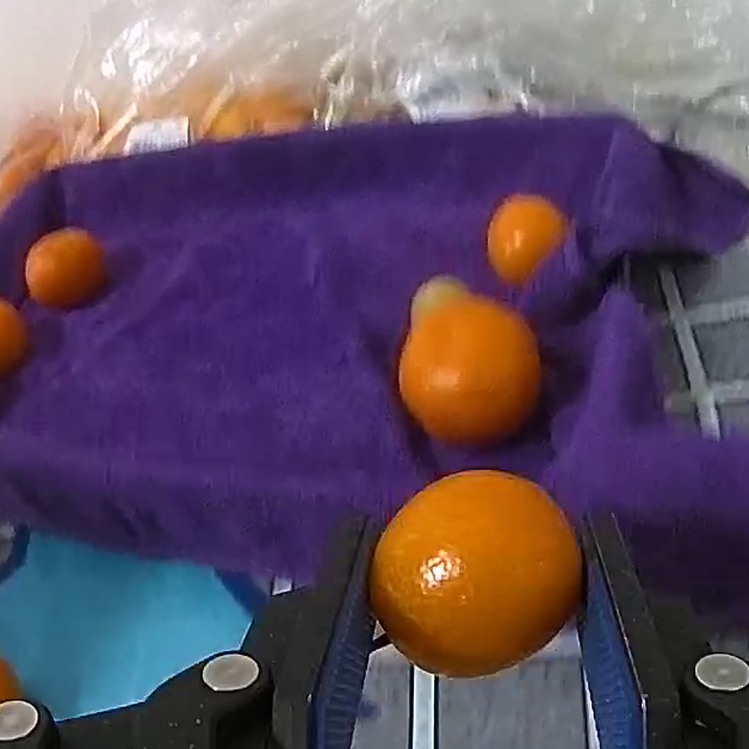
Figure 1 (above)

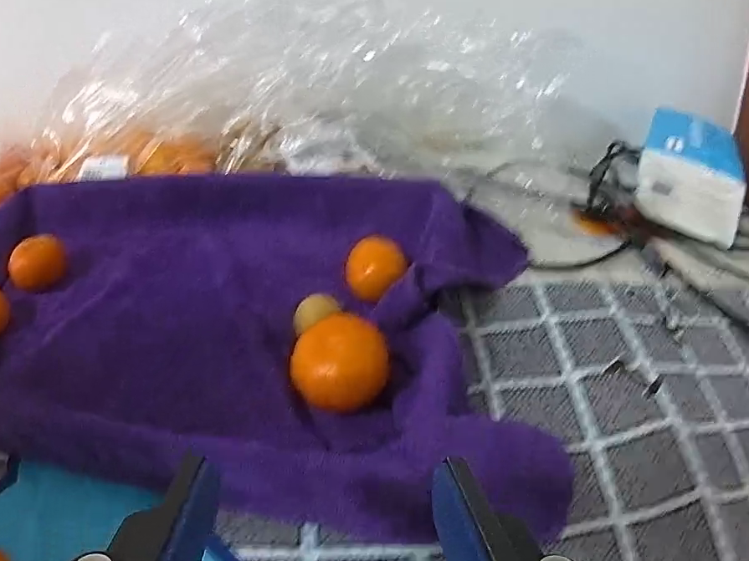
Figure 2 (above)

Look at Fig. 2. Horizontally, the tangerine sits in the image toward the left.
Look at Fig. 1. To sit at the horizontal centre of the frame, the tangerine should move left.
